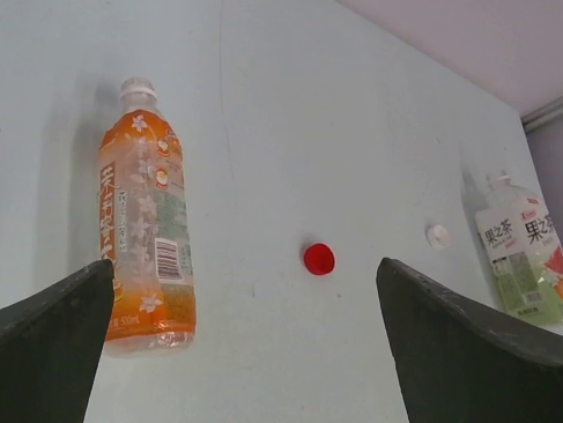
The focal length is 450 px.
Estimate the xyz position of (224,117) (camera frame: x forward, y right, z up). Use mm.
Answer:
(465, -59, 97)

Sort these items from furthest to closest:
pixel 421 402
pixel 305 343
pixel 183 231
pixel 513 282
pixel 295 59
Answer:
pixel 513 282, pixel 295 59, pixel 305 343, pixel 183 231, pixel 421 402

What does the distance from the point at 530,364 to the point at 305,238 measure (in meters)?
0.40

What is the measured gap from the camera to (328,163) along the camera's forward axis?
0.54m

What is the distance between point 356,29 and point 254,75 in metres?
0.25

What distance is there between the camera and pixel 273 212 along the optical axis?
1.498 feet

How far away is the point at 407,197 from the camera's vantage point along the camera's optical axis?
0.60 meters

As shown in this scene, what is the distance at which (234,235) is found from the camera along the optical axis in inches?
16.45

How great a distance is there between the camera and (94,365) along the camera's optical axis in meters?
0.13

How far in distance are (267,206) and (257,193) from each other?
1.6 centimetres

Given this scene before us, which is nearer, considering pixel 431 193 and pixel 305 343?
pixel 305 343

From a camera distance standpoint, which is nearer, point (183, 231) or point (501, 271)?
point (183, 231)

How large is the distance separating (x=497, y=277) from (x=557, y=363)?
62.7cm

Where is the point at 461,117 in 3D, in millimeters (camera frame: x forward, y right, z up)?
(784, 303, 159)

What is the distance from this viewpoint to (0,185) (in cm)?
31.2

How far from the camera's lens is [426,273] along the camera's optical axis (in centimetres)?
56.7

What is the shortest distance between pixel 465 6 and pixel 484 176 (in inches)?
10.45

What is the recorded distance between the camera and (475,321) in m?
0.10

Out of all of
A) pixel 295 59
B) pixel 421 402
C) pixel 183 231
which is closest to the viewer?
pixel 421 402

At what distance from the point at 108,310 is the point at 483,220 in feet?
2.04

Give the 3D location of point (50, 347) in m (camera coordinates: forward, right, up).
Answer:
(0.101, -0.054, -0.032)

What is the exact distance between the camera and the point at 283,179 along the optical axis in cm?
48.1

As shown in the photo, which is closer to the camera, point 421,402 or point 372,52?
point 421,402
